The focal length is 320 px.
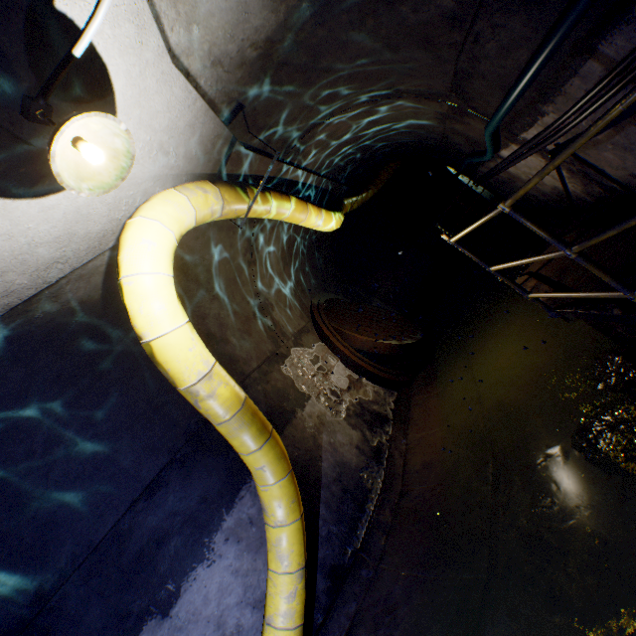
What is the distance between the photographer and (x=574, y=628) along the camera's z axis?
2225 mm

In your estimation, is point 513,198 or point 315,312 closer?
point 513,198

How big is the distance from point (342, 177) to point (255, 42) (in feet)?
17.6

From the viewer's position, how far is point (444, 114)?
4508 mm

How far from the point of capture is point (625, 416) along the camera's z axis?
2.76 metres

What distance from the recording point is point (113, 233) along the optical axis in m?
2.91

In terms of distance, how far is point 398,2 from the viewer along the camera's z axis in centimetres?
255

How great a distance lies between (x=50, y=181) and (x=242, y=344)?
3146 millimetres

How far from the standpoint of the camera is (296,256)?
748 centimetres

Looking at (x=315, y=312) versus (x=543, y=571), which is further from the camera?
(x=315, y=312)

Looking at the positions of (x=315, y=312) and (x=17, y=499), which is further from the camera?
(x=315, y=312)

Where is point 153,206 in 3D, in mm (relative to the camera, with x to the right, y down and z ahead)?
(-1442, -981, 2789)

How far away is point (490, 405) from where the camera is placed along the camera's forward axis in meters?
4.95

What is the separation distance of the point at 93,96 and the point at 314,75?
7.19 feet

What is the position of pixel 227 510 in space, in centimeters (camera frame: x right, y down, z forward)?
(-109, 231, 382)

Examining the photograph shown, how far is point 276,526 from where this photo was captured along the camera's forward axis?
3287 mm

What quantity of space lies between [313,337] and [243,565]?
13.2ft

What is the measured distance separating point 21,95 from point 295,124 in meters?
3.11

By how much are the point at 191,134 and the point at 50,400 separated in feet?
9.61

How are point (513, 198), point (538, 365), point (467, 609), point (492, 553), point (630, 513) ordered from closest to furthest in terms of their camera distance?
point (513, 198), point (630, 513), point (467, 609), point (492, 553), point (538, 365)

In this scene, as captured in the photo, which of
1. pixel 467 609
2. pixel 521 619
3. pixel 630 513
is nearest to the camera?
pixel 630 513

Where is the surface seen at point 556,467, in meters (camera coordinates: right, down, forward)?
(2.41, 1.51, 3.20)

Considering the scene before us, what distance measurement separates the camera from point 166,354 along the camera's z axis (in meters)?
2.64
